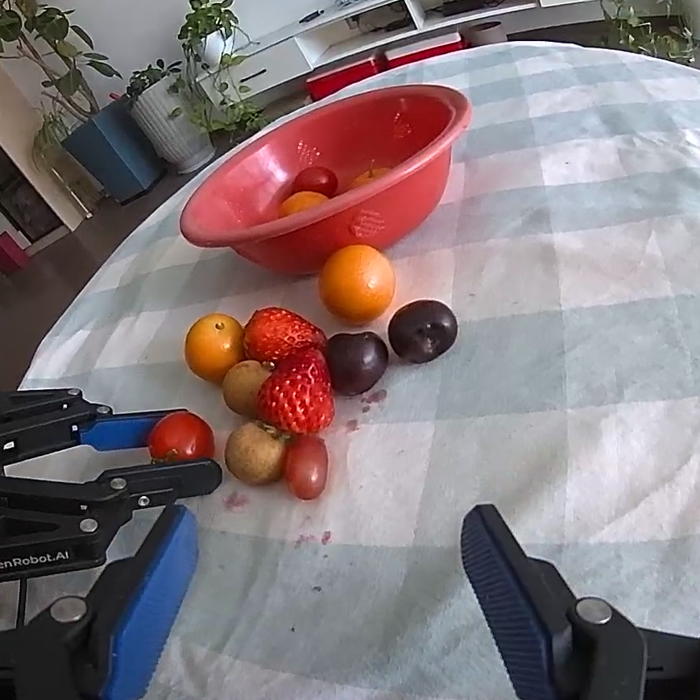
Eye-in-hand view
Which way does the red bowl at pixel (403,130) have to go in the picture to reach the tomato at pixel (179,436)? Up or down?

Down

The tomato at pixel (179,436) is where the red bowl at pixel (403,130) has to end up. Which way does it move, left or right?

Left

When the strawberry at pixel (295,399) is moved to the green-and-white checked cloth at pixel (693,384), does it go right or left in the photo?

Right

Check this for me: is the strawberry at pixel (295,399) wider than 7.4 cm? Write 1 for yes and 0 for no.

0

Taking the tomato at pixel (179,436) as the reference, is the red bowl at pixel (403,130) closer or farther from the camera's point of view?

Farther

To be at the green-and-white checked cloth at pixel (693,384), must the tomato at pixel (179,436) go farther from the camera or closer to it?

Closer

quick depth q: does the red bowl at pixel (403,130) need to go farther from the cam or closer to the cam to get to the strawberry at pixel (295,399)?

Closer

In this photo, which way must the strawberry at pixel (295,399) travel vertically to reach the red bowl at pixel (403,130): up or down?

Up

